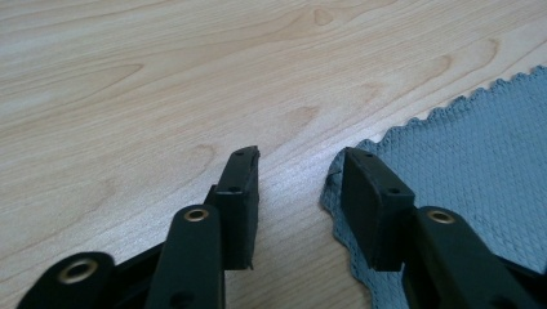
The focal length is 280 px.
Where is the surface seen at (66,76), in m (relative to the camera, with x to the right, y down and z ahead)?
(-0.104, -0.039, 0.140)

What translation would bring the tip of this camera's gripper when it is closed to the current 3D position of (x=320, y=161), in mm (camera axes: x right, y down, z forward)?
(10, -4, 6)

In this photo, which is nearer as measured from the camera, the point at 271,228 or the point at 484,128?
the point at 271,228

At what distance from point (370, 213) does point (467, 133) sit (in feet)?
0.281

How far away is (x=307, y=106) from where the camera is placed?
0.436ft

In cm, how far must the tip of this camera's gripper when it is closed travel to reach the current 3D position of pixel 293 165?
0.6

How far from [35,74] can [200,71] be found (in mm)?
83

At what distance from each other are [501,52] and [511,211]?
9.6 cm

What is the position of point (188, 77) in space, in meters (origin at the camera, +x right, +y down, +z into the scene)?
(-0.042, -0.038, 0.140)

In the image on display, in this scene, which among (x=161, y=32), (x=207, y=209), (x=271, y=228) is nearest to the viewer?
(x=207, y=209)

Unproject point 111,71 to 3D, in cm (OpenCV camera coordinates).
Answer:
(-8.2, -4.2, 14.2)

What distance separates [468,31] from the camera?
161mm

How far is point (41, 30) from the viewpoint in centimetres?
15.6

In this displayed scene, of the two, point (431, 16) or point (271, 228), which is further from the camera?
point (431, 16)

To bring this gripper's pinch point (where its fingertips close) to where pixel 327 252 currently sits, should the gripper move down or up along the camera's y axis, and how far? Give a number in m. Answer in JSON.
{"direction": "down", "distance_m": 0.029}

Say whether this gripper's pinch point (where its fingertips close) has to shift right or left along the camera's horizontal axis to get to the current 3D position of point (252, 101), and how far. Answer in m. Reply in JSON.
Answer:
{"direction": "left", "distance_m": 0.020}

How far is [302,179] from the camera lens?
0.115 m

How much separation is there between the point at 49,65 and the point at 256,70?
10.7cm

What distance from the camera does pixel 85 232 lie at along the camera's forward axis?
103 mm

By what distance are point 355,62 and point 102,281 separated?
0.465ft

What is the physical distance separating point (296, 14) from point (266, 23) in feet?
0.064

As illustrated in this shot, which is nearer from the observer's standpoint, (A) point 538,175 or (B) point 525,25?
(A) point 538,175

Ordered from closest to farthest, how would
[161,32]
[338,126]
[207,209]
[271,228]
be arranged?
[207,209]
[271,228]
[338,126]
[161,32]

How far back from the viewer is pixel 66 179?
0.113 metres

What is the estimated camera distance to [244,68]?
0.472 feet

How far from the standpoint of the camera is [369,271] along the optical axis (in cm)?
9.7

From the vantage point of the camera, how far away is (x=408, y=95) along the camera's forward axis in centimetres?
13.7
